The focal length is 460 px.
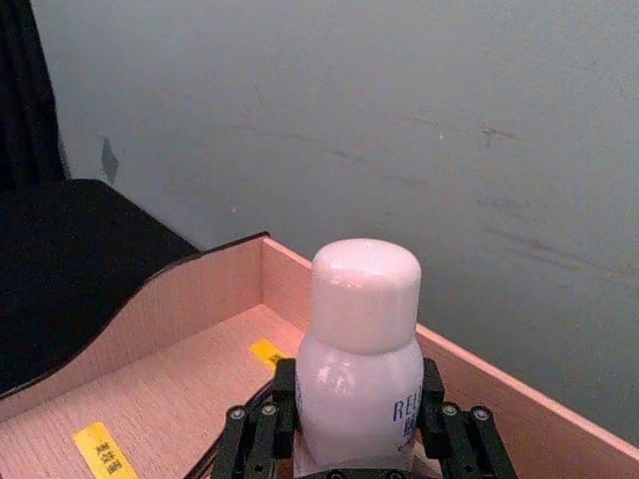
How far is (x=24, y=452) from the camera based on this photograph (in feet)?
0.740

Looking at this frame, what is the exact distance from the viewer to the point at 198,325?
31.0cm

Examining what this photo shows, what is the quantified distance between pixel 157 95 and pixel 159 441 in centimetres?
45.4

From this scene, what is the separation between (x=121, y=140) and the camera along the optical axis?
2.279 feet

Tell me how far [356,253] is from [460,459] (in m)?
0.063

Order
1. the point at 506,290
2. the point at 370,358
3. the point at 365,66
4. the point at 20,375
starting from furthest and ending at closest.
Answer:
the point at 20,375
the point at 365,66
the point at 506,290
the point at 370,358

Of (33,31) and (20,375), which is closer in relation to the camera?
(20,375)

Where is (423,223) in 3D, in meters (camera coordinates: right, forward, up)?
(0.076, 0.332, 0.012)

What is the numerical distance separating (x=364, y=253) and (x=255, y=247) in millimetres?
197

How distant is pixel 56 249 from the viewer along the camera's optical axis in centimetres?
57.7

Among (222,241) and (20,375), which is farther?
(222,241)

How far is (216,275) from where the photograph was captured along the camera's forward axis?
1.006ft

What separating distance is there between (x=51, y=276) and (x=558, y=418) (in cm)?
52.5

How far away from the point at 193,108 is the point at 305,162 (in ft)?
0.619

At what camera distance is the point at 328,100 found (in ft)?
1.194

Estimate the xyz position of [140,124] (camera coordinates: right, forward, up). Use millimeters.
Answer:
(-244, 628, 158)

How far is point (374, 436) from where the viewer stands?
13.3 cm

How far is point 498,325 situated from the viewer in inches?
12.29

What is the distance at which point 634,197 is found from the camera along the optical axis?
0.228 metres

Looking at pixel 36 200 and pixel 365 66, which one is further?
pixel 36 200

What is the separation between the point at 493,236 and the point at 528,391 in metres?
0.118

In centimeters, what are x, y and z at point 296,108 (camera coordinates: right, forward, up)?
(-2.0, 39.4, 11.4)

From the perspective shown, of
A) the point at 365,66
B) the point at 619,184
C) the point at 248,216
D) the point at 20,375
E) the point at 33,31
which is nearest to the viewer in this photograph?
the point at 619,184
